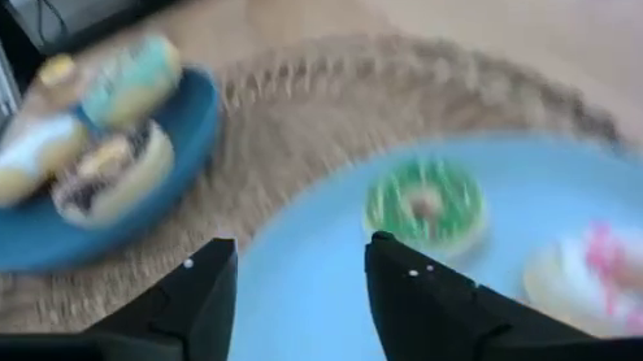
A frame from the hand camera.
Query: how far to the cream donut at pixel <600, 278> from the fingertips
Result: The separation between the fingertips and the cream donut at pixel <600, 278> measures 0.090 m.
